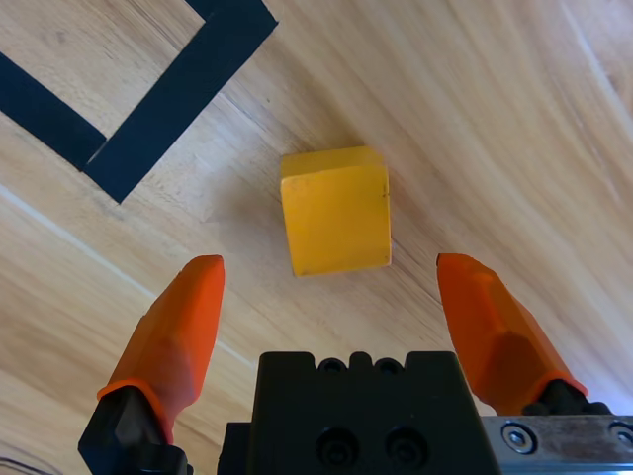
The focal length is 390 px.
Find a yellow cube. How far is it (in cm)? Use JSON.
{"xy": [334, 190], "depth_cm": 13.6}
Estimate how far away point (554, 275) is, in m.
0.20
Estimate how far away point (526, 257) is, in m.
0.20
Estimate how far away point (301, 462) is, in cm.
6.2
